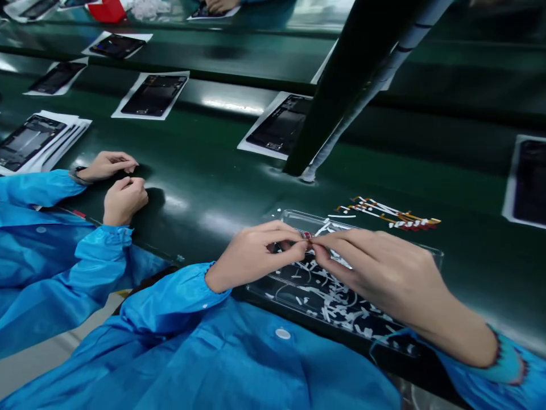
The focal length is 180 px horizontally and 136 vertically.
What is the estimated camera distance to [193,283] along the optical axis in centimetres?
21.2

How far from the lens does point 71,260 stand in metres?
0.302

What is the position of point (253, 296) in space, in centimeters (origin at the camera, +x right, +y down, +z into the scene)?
(-3.8, 22.7, 33.3)

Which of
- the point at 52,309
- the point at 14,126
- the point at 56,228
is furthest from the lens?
the point at 14,126

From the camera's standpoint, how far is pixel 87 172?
0.328 m

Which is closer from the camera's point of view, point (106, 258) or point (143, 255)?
point (106, 258)

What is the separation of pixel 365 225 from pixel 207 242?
32.3 cm

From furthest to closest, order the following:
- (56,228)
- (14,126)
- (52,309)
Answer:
(14,126) > (56,228) > (52,309)

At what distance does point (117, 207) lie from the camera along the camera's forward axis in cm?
29.8

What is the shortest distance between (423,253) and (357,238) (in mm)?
54

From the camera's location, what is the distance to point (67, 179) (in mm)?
322

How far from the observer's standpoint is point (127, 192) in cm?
30.9

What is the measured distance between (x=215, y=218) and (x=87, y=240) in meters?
0.267

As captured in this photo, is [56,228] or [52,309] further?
[56,228]

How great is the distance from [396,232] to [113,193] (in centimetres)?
57.5

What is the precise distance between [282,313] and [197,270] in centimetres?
20.3

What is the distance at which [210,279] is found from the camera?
0.215 metres

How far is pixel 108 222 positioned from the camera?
29.2 cm

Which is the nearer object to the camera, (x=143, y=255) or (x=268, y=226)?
(x=268, y=226)

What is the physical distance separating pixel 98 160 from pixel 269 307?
0.562 meters

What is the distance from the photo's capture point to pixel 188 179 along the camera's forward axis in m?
0.419

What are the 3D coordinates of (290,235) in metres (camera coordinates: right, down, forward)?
(0.019, 0.051, 0.238)

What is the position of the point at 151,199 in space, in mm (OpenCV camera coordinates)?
(-313, -19, 398)
